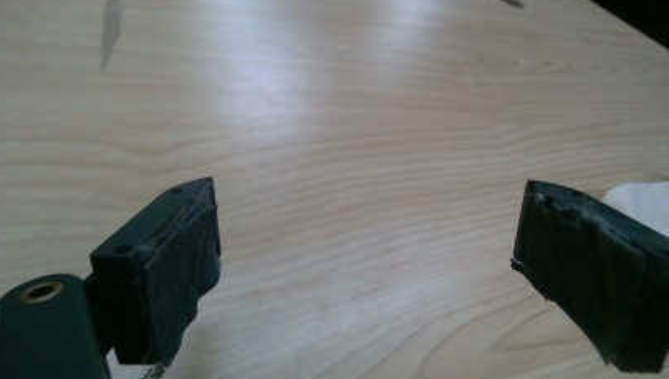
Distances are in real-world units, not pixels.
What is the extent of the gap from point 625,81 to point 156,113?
0.485 m

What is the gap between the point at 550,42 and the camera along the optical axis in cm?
42.8

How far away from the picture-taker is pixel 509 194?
20.8cm

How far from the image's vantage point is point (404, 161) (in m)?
0.201

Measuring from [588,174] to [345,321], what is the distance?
0.216m

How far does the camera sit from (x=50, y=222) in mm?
123

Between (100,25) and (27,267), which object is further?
(100,25)

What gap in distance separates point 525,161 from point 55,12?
0.299m

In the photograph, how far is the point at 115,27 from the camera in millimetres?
208

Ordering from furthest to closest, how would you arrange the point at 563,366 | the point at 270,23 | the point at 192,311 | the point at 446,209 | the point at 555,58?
the point at 555,58
the point at 270,23
the point at 446,209
the point at 563,366
the point at 192,311

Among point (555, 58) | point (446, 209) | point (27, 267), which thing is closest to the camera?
point (27, 267)

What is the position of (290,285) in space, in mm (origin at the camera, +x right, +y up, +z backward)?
(-16, -36, -134)

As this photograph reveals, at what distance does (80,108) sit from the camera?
16.1cm

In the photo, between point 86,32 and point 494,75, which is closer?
point 86,32

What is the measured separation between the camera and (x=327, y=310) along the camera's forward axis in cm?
13.1

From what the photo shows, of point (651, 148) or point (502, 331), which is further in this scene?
point (651, 148)

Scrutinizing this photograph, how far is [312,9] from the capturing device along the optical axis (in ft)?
0.986

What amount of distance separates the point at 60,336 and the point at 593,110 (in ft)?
1.316

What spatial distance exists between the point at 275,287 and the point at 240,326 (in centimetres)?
1.9

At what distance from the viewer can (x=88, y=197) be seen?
133 millimetres

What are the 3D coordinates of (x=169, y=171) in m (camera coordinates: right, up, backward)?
(-0.071, 0.008, -0.152)

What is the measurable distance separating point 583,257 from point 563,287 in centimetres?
1.0

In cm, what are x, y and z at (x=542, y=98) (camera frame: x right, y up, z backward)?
(18.0, 7.9, -31.1)
